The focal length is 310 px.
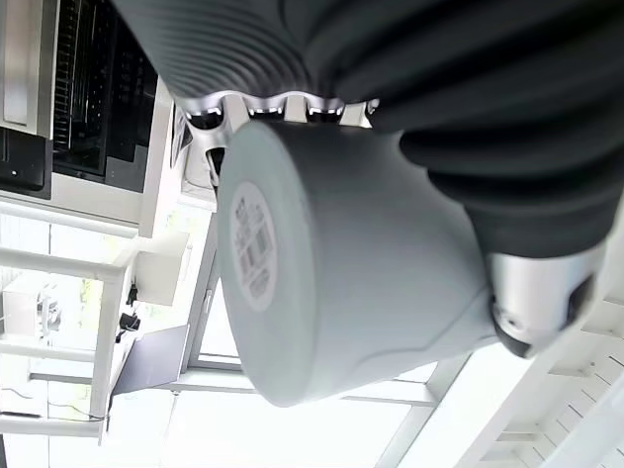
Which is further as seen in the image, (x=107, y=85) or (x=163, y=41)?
(x=107, y=85)

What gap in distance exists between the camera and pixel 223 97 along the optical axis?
96mm

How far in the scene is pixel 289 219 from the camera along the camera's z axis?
0.073 metres

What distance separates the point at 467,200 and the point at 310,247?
3.4 centimetres

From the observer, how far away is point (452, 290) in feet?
0.253

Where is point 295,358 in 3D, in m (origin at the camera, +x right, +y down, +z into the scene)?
(-0.004, 0.030, 0.073)

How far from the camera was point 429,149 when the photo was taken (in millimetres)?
62

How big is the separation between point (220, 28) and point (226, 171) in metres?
0.050

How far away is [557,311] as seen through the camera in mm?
70

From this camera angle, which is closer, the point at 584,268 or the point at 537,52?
the point at 537,52

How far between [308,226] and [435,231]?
0.108 feet

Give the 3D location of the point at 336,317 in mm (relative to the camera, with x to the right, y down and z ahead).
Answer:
(5, 18, 67)

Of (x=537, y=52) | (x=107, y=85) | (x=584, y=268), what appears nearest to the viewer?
(x=537, y=52)

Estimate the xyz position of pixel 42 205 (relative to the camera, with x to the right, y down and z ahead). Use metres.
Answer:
(-0.671, -0.070, 0.786)

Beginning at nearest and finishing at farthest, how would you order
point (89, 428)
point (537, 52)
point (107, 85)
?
point (537, 52) → point (107, 85) → point (89, 428)

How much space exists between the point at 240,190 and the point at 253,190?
10 millimetres

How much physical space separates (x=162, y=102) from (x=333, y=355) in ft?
2.622

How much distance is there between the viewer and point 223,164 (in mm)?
111

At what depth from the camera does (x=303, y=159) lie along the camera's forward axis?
0.074 meters

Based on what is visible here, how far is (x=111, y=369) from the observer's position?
920mm

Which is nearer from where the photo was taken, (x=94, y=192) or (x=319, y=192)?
(x=319, y=192)

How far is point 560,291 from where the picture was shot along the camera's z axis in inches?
2.61

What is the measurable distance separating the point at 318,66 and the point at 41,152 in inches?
25.34
